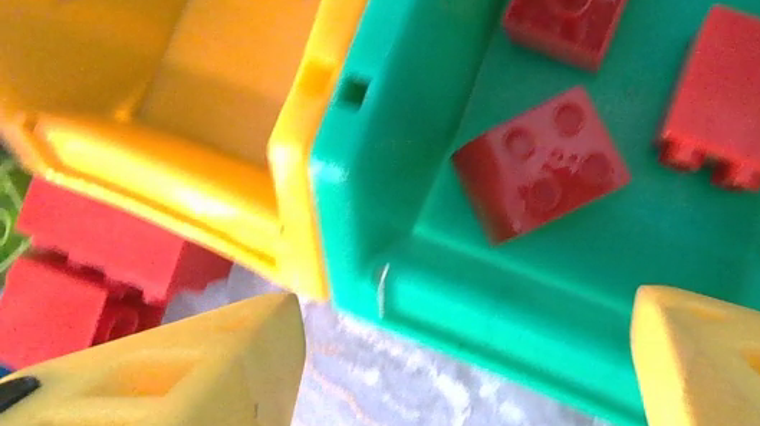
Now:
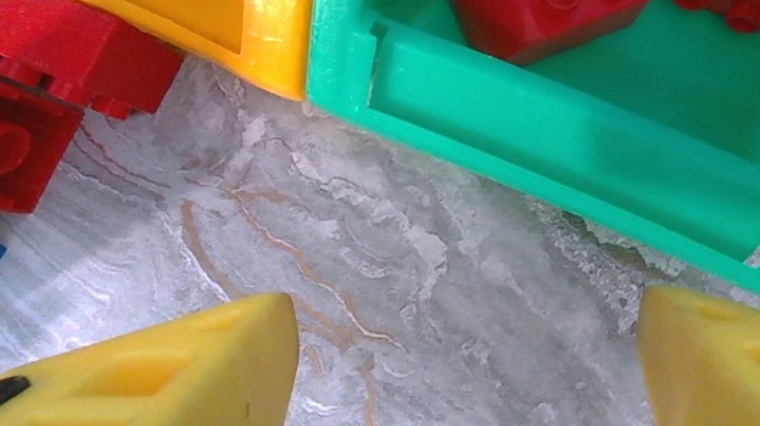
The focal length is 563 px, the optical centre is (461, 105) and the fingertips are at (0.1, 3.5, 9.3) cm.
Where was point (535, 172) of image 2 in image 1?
[516, 370]
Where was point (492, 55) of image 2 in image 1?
[492, 233]
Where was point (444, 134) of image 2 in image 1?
[445, 340]
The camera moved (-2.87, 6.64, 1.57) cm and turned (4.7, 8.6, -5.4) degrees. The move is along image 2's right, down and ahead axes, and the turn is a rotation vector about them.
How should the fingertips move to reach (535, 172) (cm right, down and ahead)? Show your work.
In image 1: (516, 370)
Lens distortion: small
Without the rotation = (516, 370) rotated by (-4.7, -8.6, 5.4) degrees = (403, 429)
Shift in y = 429 - 172 = 257 px
Pixels from centre = 429 - 105 = 324 px
Depth = (focal length * move down - pixels from centre * move ahead) / shift = (563 * 6.64 - 324 * 1.57) / 257 = (3738.32 - 508.68) / 257 = 3229.64 / 257 = 12.6 cm
Right of the camera = (x - centre x) * depth / focal length = (535 - 461) * 12.6 / 563 = 1.7 cm
Down from the camera = (y - centre y) * depth / focal length = (172 - 105) * 12.6 / 563 = 1.5 cm
Offset = (right, down, depth) - fingertips = (1.7, 1.5, 12.6) - (0.1, 3.5, 9.3) = (1.6, -2.0, 3.3) cm
Would the fingertips close on that exact spot? no
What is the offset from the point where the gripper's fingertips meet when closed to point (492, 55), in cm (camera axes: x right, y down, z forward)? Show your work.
In image 1: (492, 233)
Lens distortion: small
Without the rotation = (492, 233) rotated by (-4.7, -8.6, 5.4) degrees = (392, 282)
Shift in y = 282 - 55 = 227 px
Pixels from centre = 282 - 105 = 177 px
Depth = (focal length * move down - pixels from centre * move ahead) / shift = (563 * 6.64 - 177 * 1.57) / 227 = (3738.32 - 277.89) / 227 = 3460.43 / 227 = 15.2 cm
Right of the camera = (x - centre x) * depth / focal length = (492 - 461) * 15.2 / 563 = 0.8 cm
Down from the camera = (y - centre y) * depth / focal length = (55 - 105) * 15.2 / 563 = -1.3 cm
Offset = (right, down, depth) - fingertips = (0.8, -1.3, 15.2) - (0.1, 3.5, 9.3) = (0.7, -4.8, 5.9) cm
Would the fingertips close on that exact spot? no
